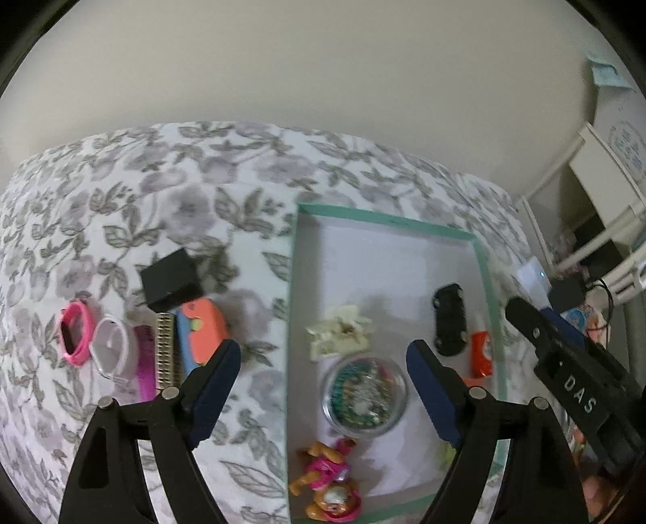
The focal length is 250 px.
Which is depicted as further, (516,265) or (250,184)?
(516,265)

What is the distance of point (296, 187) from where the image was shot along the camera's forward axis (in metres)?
0.278

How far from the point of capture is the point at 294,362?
0.653ft

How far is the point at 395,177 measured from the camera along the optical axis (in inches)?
12.85

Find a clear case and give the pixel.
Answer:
[111, 349]

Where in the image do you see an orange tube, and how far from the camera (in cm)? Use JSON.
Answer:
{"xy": [483, 354], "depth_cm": 21.4}

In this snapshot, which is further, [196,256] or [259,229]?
[259,229]

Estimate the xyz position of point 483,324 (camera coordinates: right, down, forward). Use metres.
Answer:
(0.192, 0.057, 0.248)

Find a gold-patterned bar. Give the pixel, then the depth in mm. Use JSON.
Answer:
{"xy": [166, 349], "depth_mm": 166}

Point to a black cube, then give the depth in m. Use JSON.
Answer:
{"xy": [172, 277], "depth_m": 0.181}

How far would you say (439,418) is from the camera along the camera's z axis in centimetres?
7.2

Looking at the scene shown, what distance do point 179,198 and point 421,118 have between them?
37.5 cm

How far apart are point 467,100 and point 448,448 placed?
1.572 feet

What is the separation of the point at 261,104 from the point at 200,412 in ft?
1.309

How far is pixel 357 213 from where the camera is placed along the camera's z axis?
24.7cm

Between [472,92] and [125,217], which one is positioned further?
[472,92]

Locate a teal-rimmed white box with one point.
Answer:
[293,281]

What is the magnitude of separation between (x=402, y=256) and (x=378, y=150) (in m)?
0.193

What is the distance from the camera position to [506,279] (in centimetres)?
29.6

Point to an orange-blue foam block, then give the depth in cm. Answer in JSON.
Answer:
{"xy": [202, 337], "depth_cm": 17.5}

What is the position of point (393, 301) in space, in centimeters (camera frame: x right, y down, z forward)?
(7.2, 2.4, 24.0)

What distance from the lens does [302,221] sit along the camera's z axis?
248 mm

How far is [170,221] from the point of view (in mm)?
230
